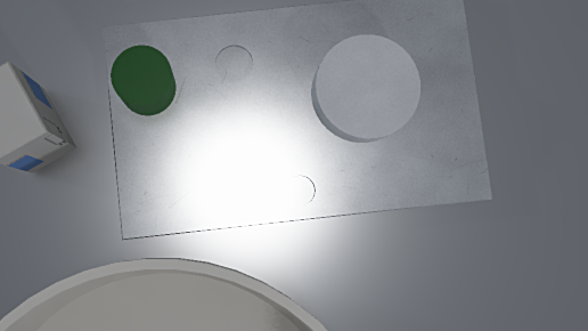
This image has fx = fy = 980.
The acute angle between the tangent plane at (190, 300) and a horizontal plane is 0°.
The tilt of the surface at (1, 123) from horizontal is 0°.
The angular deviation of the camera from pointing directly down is 6°.
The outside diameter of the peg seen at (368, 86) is 5.0 centimeters.
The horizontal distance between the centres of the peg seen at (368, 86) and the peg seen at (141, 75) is 10.6 centimeters.
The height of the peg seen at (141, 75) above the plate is 4.0 centimeters.
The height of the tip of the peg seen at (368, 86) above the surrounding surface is 2.4 centimeters.
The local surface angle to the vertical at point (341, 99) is 90°.
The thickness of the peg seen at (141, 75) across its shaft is 2.8 centimeters.
